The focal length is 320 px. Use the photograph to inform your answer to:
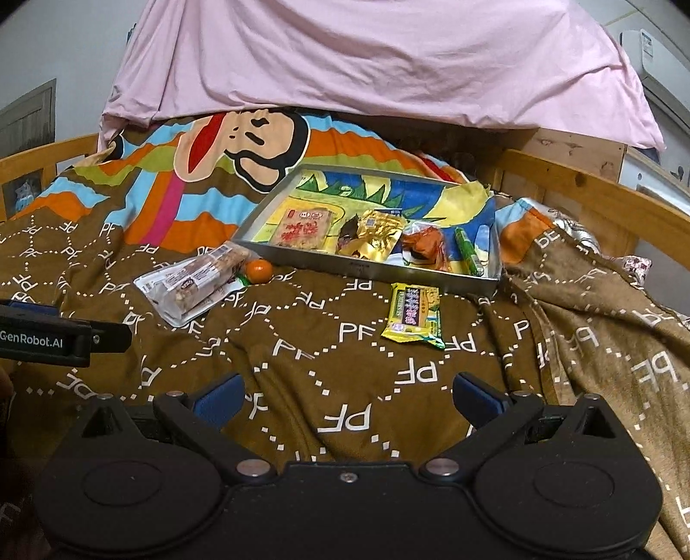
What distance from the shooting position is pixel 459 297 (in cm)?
35.9

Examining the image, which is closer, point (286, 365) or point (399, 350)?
point (286, 365)

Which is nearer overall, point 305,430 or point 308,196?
point 305,430

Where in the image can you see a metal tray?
[358, 264]

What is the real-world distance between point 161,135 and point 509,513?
0.89 metres

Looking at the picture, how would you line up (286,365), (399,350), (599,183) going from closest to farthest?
(286,365), (399,350), (599,183)

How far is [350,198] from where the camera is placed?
541mm

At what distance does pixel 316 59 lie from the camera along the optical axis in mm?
625

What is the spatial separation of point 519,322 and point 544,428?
0.23 m

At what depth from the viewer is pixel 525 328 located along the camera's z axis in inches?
10.64

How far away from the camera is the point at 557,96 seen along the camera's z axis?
19.64 inches

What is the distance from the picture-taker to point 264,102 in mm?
649

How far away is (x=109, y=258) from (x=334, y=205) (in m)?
0.37

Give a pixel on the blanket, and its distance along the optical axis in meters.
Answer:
[345,336], 0.280 meters

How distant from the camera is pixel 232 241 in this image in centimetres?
41.2

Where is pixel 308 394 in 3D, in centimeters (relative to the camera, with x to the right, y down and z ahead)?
(-2.8, 6.6, 20.8)

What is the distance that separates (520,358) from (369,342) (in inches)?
5.16

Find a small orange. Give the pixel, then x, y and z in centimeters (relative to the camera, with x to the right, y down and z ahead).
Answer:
(259, 270), at (-10.9, -3.1, 37.7)

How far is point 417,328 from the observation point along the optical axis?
0.953ft

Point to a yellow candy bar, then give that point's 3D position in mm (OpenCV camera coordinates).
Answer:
(415,317), at (63, 20, 304)

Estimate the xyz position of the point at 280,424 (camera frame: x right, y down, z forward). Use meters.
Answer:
(-0.046, 0.085, 0.199)
